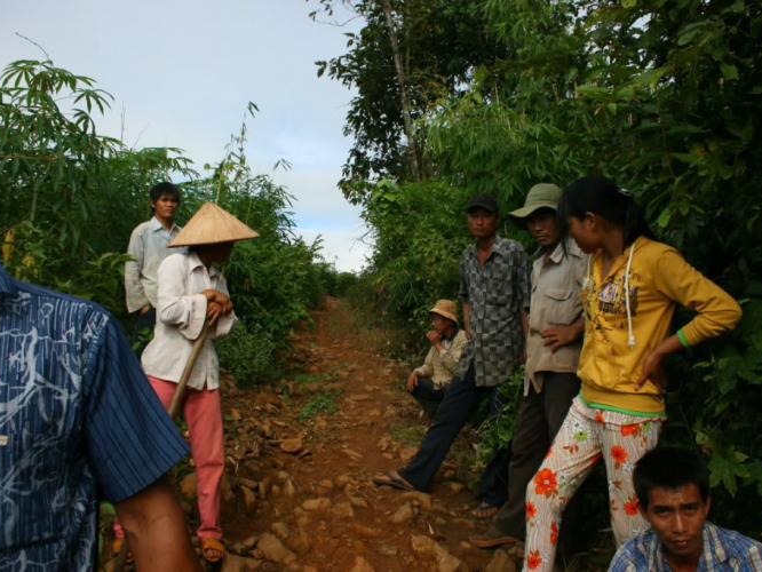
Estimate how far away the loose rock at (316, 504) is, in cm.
405.9
